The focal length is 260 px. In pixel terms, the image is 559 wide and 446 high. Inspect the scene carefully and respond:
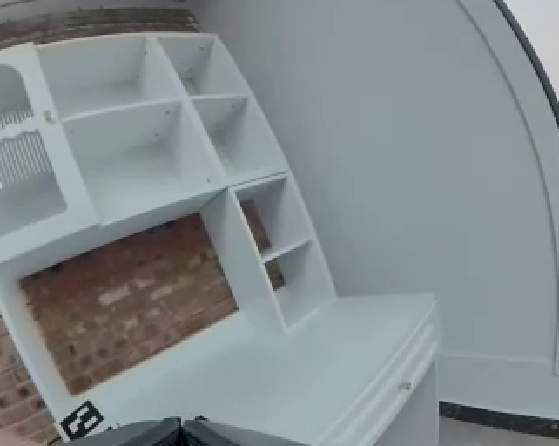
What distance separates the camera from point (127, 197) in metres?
0.792

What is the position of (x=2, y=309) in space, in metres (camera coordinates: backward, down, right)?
(-0.328, 0.154, -0.567)

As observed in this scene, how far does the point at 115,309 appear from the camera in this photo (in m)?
0.732

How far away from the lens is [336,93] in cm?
109.2

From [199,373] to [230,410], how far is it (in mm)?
226

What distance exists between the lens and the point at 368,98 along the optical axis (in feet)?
3.376

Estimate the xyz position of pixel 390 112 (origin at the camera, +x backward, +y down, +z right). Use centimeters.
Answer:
(-99.4, -40.1, 41.2)

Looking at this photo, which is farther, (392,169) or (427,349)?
(392,169)

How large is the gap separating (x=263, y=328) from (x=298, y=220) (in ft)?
1.352

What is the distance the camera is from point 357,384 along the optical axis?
0.483 metres

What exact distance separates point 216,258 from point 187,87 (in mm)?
757

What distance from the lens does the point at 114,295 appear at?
74.1cm

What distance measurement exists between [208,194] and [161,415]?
0.638 meters

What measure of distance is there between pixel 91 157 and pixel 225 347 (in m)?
0.792

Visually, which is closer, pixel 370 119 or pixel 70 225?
pixel 70 225

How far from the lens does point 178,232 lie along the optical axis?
96.9 cm

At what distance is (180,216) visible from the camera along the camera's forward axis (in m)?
0.994

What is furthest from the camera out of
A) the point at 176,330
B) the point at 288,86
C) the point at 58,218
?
the point at 288,86

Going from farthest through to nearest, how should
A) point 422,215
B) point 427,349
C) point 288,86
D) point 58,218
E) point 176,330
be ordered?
point 288,86
point 422,215
point 176,330
point 427,349
point 58,218

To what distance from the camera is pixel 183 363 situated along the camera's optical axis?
733mm

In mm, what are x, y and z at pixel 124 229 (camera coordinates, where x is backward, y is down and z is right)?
(-670, 2, -434)

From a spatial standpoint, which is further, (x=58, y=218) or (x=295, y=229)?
(x=295, y=229)

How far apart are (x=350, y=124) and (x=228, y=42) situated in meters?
0.739
